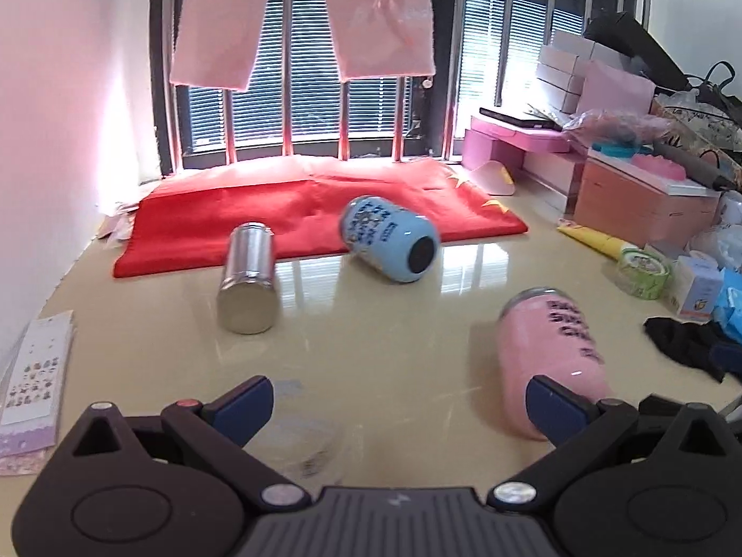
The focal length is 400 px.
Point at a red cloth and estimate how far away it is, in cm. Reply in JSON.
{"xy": [307, 208], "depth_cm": 63.4}
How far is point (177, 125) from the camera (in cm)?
73.9
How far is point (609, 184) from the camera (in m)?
0.588
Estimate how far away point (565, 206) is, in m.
0.728
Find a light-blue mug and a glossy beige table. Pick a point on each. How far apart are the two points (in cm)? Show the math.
Light-blue mug: at (389, 239), depth: about 44.7 cm
Glossy beige table: at (391, 335), depth: about 40.1 cm
Difference in the image plane: about 10.2 cm
Depth difference = 44.7 - 40.1 = 4.6 cm
Total distance = sqrt(difference in the image plane^2 + depth difference^2) = sqrt(10.2^2 + 4.6^2) = 11.2 cm
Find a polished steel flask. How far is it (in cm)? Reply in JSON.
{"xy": [247, 280], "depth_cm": 36.6}
